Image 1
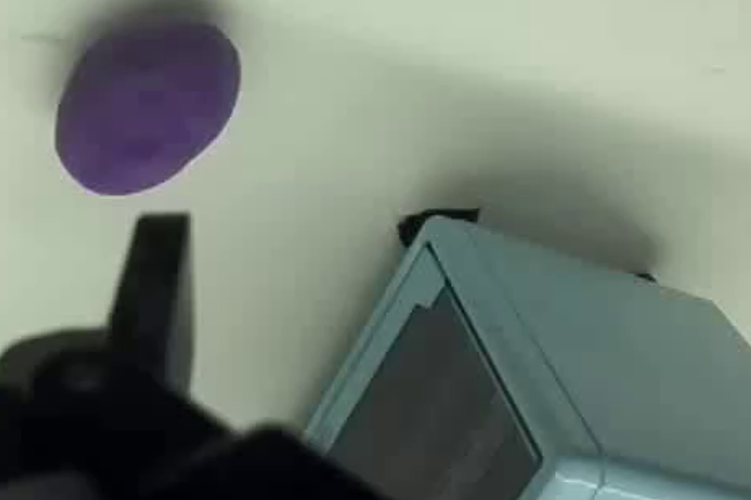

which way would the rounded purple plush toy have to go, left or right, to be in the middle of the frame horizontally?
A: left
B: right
B
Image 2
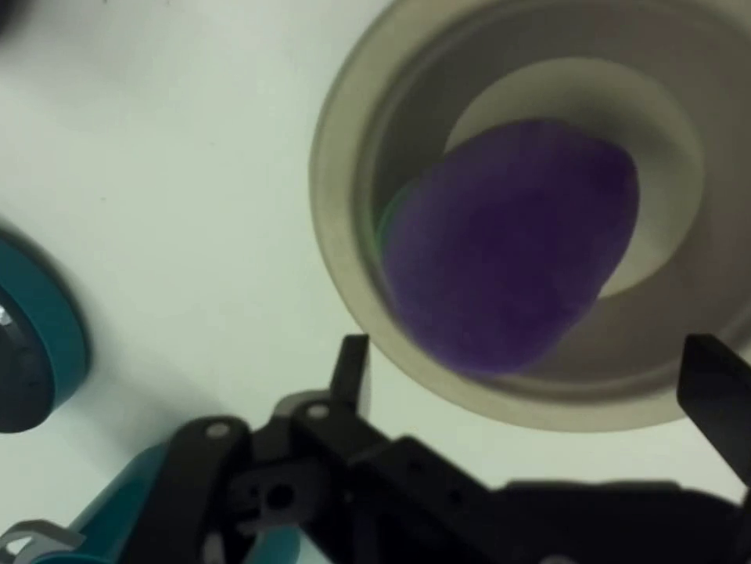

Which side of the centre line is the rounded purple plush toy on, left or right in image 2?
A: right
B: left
A
